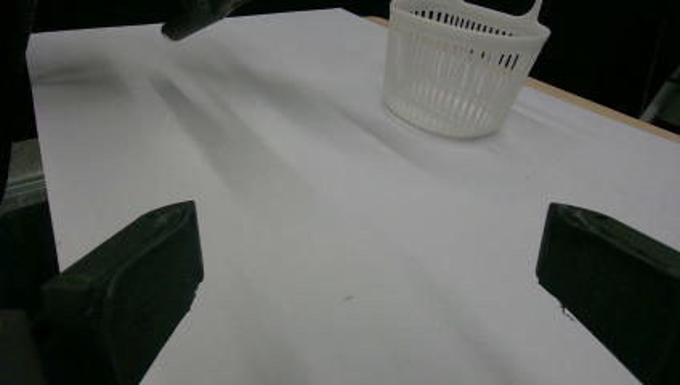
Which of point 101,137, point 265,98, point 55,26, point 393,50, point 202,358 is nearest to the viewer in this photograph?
point 202,358

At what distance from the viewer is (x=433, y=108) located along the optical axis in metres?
0.31

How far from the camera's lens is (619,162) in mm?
321

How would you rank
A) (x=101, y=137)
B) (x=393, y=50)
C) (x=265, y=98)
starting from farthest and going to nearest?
(x=265, y=98) > (x=393, y=50) > (x=101, y=137)

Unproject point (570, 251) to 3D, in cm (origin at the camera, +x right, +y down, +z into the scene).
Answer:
(5.2, 1.3, 7.8)

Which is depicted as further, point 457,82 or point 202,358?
point 457,82

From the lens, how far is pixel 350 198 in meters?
0.25

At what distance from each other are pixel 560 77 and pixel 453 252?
201.3 cm

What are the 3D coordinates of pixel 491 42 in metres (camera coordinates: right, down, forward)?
(0.117, -0.115, 0.267)

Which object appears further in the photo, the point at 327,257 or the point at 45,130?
the point at 45,130

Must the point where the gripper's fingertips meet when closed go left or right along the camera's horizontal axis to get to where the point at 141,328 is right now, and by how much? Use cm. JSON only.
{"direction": "left", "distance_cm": 4.4}

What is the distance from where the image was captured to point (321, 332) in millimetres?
172

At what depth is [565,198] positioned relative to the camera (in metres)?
0.27

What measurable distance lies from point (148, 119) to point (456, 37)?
275 mm

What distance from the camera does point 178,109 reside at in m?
0.34

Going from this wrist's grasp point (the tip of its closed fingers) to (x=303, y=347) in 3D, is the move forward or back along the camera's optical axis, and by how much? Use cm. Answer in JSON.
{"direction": "forward", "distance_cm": 5.4}

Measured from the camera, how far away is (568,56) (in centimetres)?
174.2

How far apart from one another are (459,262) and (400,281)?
0.04 metres

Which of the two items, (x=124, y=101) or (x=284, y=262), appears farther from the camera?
(x=124, y=101)

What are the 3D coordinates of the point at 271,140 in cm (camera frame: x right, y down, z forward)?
(-5.9, -4.5, 30.6)

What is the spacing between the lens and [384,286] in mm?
196

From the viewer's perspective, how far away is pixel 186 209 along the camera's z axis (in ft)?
0.26

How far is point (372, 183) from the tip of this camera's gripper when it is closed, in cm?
15.7

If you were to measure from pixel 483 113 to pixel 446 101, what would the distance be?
0.04 m

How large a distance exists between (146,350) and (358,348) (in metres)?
0.12

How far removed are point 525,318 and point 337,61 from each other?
0.39 meters

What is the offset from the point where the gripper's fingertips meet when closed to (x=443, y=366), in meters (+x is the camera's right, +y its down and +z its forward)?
(0.040, 0.076, 0.051)
